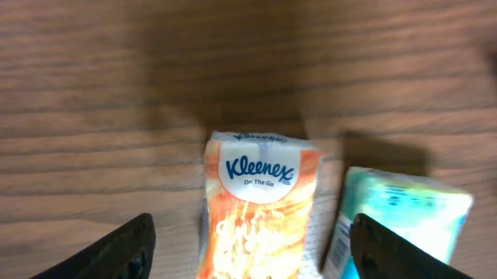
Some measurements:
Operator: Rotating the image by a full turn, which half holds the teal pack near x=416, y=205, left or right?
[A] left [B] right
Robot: [B] right
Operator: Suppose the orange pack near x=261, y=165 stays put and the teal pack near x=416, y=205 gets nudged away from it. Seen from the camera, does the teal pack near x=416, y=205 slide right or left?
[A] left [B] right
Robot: [B] right
